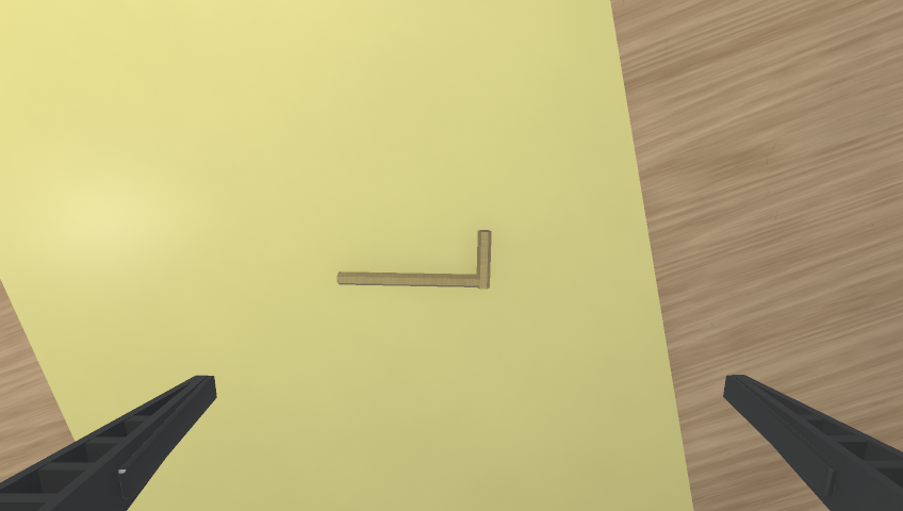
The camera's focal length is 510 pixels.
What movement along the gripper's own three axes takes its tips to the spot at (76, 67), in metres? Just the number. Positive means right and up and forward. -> (-0.192, +0.082, +0.176)
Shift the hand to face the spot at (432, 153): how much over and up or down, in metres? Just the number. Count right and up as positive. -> (-0.012, +0.039)
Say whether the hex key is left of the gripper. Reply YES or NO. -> YES
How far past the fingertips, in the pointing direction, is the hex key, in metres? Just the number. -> 0.163
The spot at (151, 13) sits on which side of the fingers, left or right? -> left
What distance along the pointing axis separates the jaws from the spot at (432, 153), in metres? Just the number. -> 0.171
